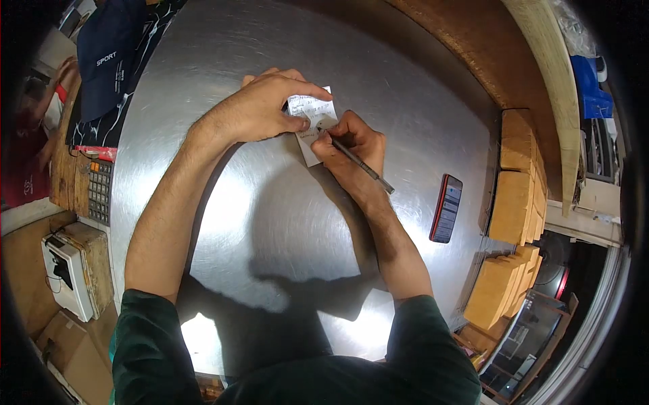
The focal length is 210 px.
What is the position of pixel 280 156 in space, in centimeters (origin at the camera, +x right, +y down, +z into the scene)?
(-5.5, -6.8, 29.4)

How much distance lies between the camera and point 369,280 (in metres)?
0.380

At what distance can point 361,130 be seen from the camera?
0.817 ft

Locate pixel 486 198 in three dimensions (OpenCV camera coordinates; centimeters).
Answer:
(55.0, -1.9, 52.0)

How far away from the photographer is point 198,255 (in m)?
0.264

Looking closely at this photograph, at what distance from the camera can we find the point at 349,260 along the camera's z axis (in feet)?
1.170

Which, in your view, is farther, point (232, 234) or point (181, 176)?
point (232, 234)

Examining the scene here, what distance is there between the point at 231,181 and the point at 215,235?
8.2 cm

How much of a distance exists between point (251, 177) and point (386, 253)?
9.46 inches

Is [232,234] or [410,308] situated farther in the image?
[410,308]

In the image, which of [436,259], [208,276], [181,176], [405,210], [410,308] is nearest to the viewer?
[181,176]

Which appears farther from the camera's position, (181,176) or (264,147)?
(264,147)

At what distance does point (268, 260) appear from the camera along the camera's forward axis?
12.07 inches

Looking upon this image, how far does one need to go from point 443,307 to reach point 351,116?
603mm

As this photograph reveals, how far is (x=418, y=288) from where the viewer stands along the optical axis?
1.061 feet

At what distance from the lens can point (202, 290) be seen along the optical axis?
0.888 ft

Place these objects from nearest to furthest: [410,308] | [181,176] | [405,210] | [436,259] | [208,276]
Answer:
[181,176]
[208,276]
[410,308]
[405,210]
[436,259]

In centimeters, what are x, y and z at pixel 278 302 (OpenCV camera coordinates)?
(-6.9, 16.8, 32.1)

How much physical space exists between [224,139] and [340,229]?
0.231 metres

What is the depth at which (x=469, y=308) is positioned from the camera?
0.539 metres

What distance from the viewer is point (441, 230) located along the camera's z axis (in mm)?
429

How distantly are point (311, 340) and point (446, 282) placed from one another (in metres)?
0.403

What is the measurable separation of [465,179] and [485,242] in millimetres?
302
